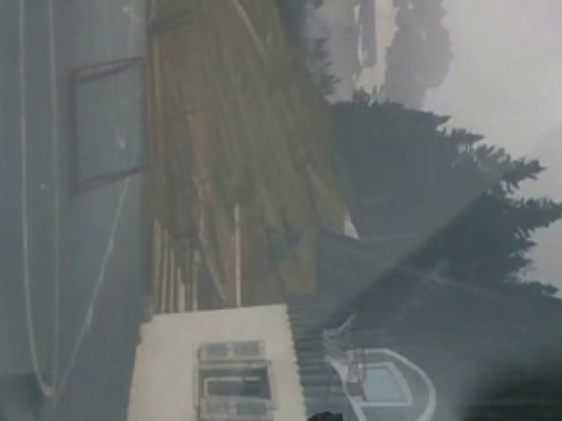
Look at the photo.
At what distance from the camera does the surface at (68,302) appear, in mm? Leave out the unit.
249

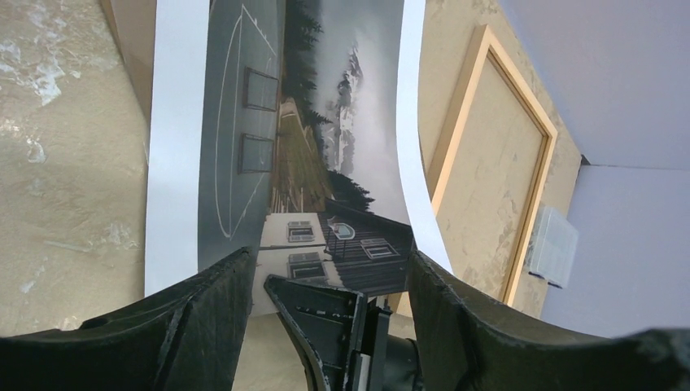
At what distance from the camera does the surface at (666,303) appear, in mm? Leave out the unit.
728

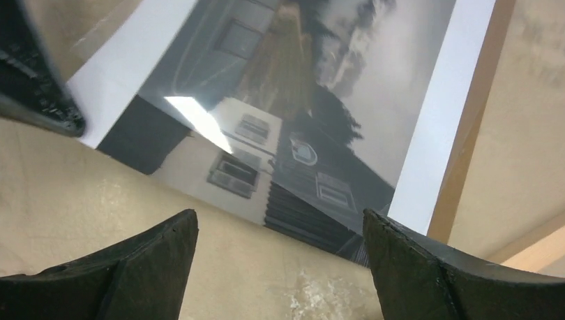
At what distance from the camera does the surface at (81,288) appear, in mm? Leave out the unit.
63

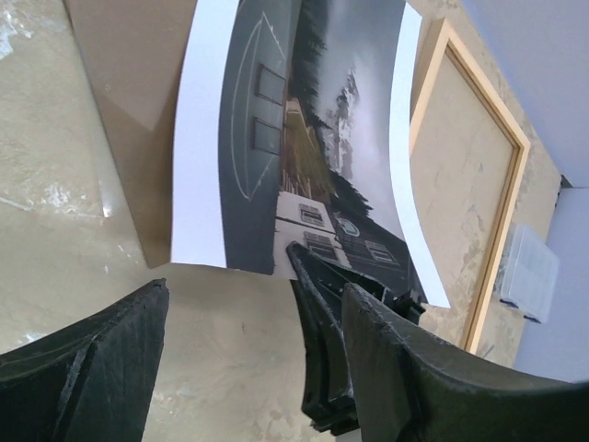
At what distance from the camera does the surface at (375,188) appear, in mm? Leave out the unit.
452

